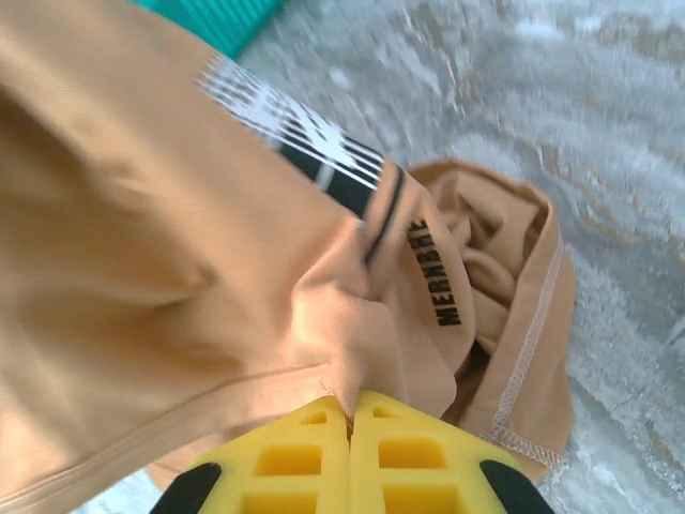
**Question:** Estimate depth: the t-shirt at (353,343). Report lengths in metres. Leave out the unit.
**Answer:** 0.087

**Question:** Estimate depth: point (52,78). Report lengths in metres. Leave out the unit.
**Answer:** 0.081

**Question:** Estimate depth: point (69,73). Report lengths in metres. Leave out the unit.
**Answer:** 0.082

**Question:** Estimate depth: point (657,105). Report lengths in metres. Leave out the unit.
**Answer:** 0.230

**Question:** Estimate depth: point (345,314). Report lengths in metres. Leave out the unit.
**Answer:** 0.088

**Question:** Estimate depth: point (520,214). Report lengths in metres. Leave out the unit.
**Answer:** 0.203

